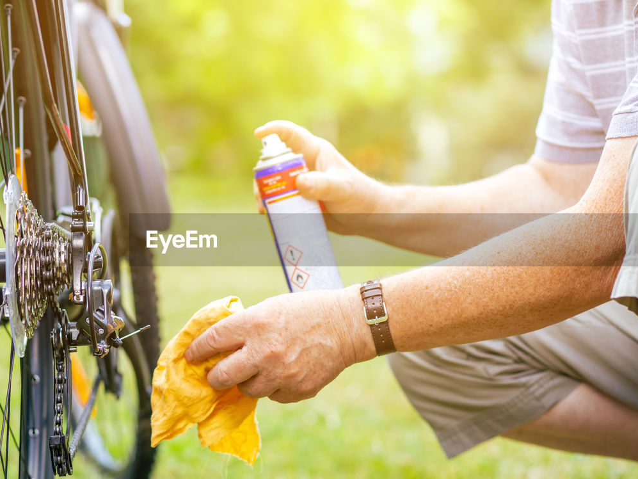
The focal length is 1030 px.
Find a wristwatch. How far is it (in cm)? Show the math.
Location: (377, 317)
Opposite edges: (368, 280), (386, 353)
Apparent size = sqrt((386 - 368)**2 + (353 - 280)**2) = 75 px
Physical size ~ 6.9 cm
Distance = focal length * physical size / apparent size = 1030 * 6.9 / 75 = 94.8 cm
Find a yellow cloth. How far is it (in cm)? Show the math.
Location: (199, 396)
Opposite edges: (184, 327), (220, 452)
Apparent size = sqrt((220 - 184)**2 + (452 - 327)**2) = 130 px
Physical size ~ 12.0 cm
Distance = focal length * physical size / apparent size = 1030 * 12.0 / 130 = 95.1 cm
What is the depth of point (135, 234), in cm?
140.3
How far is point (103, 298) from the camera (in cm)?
91.0
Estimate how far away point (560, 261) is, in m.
0.91
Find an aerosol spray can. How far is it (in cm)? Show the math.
Location: (295, 219)
Opposite edges: (266, 136), (319, 289)
Apparent size = sqrt((319 - 266)**2 + (289 - 136)**2) = 162 px
Physical size ~ 16.7 cm
Distance = focal length * physical size / apparent size = 1030 * 16.7 / 162 = 106.2 cm
